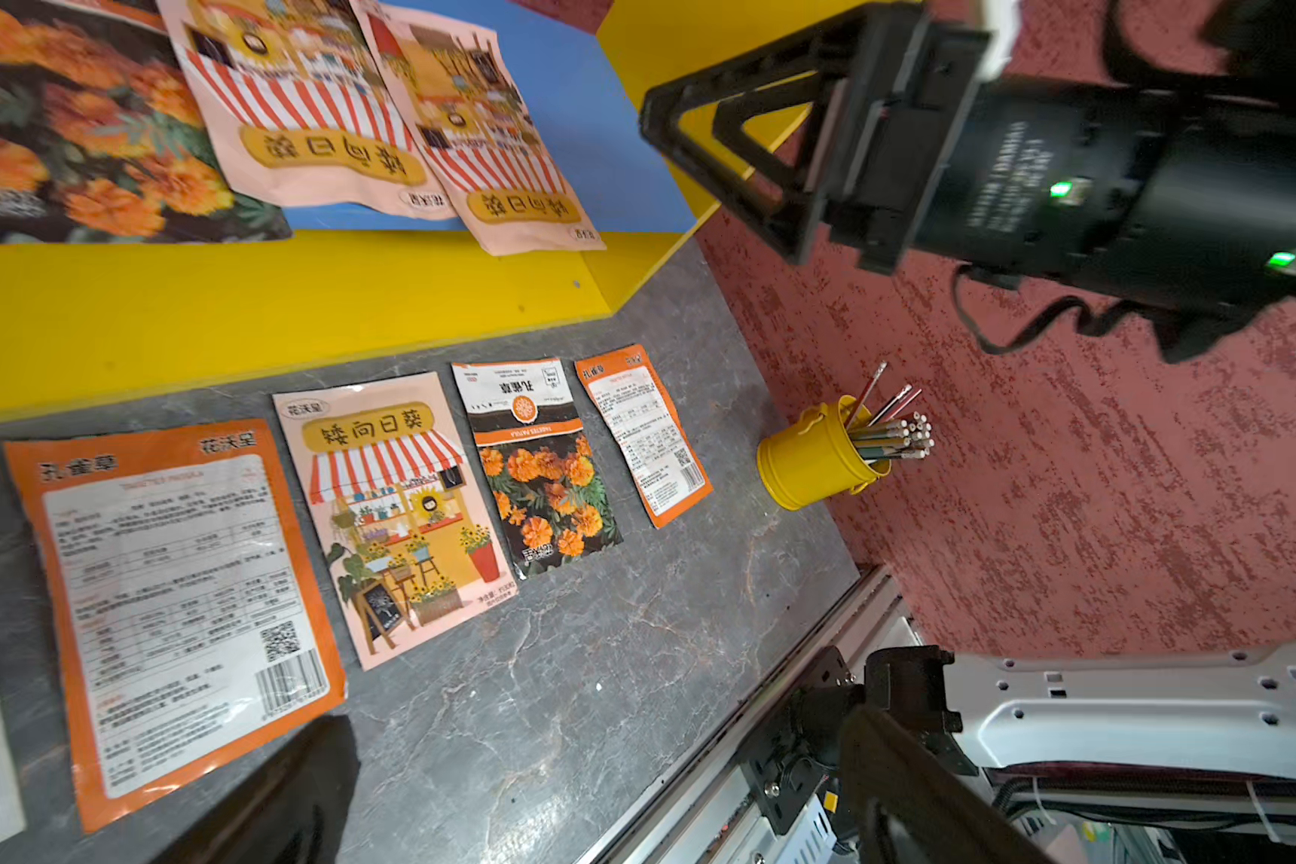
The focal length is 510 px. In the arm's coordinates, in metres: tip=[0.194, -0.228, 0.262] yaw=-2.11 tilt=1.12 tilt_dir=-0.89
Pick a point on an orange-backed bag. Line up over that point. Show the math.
Orange-backed bag: at (197, 645)
Where the gripper would land: (324, 760)
Offset right in the picture ≈ -0.073 m
Offset up in the picture ≈ 0.047 m
Picture right, in the arm's axes = (cos(yaw), sin(yaw)) = (cos(-2.11), sin(-2.11)) = (-0.513, -0.858)
Picture up, in the arm's axes = (-sin(yaw), cos(yaw)) = (0.858, -0.513)
Move = offset right × picture right + offset up × picture up = -0.073 × (-0.513, -0.858) + 0.047 × (0.858, -0.513) = (0.078, 0.039) m
Goal = tip + move = (0.194, -0.228) + (0.078, 0.039) = (0.272, -0.189) m
Distance to move = √(0.078² + 0.039²) = 0.087 m
Already lined up (within 0.02 m)? 0.087 ≥ 0.02, so no
